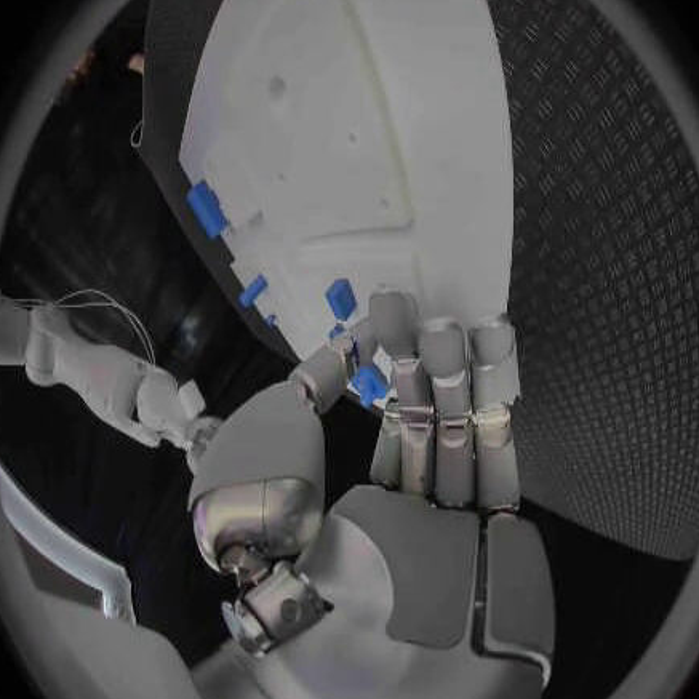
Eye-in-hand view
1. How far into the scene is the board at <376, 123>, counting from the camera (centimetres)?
Somewhere near 8 cm.
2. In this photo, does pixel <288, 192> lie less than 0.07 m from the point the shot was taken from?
No
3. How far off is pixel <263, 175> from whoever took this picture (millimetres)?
I'd estimate 149 mm.
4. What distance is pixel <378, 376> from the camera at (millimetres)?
Somewhere near 235 mm.
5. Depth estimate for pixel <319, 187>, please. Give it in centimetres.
12 cm or so.
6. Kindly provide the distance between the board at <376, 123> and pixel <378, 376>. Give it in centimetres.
Close to 19 cm.
